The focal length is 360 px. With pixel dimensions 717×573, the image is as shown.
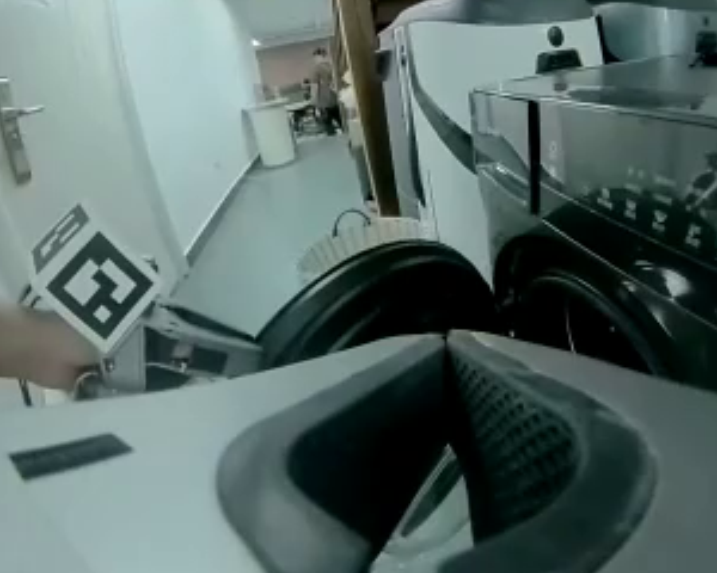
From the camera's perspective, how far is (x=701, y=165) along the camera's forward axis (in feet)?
0.47

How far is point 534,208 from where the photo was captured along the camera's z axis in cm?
36.4

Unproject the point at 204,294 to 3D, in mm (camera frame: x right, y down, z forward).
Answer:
(-790, 70, 1937)

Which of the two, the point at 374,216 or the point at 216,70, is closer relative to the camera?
the point at 374,216

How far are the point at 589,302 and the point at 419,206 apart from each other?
2.671 feet

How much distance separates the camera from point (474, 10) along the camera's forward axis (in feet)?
1.97

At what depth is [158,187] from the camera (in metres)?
2.00

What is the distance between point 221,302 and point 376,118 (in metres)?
1.18

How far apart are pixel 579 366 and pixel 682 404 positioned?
0.03 m

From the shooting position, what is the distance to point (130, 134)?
67.72 inches

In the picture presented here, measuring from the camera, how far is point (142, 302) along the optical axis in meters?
0.25

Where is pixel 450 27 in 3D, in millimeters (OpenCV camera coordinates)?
(187, -571, 645)

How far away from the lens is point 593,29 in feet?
2.07

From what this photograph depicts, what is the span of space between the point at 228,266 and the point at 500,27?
75.43 inches

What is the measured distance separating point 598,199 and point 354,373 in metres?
0.27

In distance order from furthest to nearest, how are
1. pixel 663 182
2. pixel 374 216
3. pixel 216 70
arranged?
pixel 216 70 > pixel 374 216 > pixel 663 182

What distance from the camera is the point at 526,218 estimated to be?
0.40 meters

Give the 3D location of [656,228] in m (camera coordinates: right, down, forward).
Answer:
(0.206, -0.026, 0.200)

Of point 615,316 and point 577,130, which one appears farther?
point 615,316

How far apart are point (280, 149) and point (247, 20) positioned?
1.54m

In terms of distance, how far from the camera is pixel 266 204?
2.90 m

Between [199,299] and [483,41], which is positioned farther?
[199,299]

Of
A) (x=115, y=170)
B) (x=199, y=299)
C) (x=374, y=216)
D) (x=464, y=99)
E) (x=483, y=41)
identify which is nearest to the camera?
(x=483, y=41)
